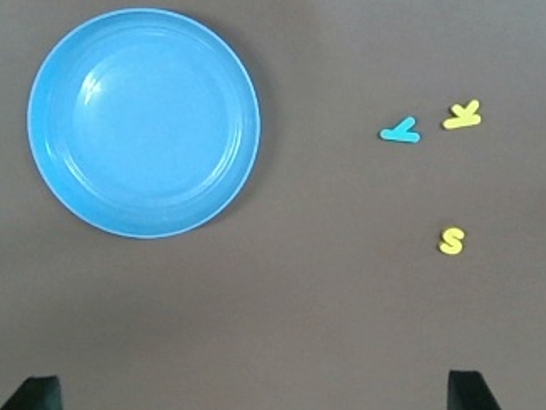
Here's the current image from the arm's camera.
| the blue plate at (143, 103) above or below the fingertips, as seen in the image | above |
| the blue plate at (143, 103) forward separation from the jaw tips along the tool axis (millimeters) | 418 |
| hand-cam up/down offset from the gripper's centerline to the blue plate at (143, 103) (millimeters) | 58 up |
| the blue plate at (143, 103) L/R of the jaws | left |
